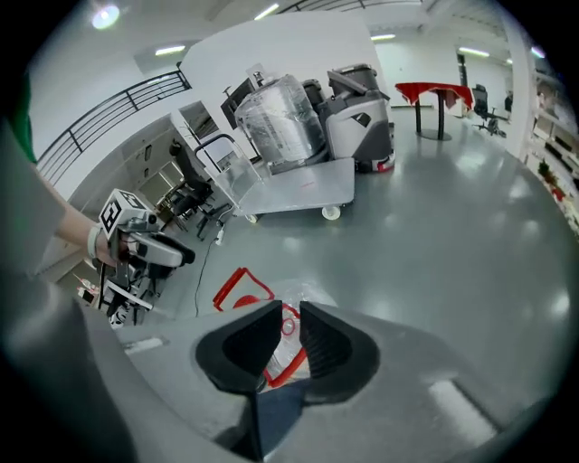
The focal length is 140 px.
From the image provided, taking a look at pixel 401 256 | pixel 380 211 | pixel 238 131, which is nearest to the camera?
pixel 401 256

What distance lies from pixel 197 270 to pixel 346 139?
1.876 meters

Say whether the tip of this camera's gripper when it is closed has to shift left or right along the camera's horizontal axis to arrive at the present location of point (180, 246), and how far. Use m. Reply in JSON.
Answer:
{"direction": "left", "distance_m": 0.200}

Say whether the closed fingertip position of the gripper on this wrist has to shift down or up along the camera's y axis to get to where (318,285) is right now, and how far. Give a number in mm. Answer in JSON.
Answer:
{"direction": "down", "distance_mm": 219}

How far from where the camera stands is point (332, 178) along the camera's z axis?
0.954 meters

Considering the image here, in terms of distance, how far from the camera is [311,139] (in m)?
1.208

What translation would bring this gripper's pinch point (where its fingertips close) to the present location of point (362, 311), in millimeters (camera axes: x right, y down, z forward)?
(327, 293, 419)

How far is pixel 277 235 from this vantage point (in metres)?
1.081

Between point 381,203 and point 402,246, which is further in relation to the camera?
point 381,203

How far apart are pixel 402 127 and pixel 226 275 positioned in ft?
10.654

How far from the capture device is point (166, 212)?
524.0cm

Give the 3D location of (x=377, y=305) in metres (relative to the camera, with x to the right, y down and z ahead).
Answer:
(0.387, 0.317, 0.511)

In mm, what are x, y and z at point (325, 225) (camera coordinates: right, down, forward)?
(243, -57, 942)

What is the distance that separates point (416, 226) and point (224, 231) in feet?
5.701

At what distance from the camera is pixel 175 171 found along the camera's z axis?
6.144m

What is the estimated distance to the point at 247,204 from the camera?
4.104 ft

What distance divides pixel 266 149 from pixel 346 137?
85.4 centimetres

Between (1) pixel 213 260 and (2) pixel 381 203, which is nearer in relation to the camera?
(2) pixel 381 203

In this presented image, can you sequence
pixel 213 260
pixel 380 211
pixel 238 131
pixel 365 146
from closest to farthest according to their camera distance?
1. pixel 380 211
2. pixel 365 146
3. pixel 213 260
4. pixel 238 131

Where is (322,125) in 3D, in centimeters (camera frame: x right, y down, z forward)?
(28.4, -95.7, 101.3)

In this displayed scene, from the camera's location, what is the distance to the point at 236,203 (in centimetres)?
123.4

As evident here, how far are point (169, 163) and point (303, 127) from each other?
29.072ft

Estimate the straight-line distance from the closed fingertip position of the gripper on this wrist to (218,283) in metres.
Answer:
1.131

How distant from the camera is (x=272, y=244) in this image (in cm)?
104.0

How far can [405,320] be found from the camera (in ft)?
1.361

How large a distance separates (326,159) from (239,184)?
95.5 centimetres

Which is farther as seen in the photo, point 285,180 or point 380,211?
point 285,180
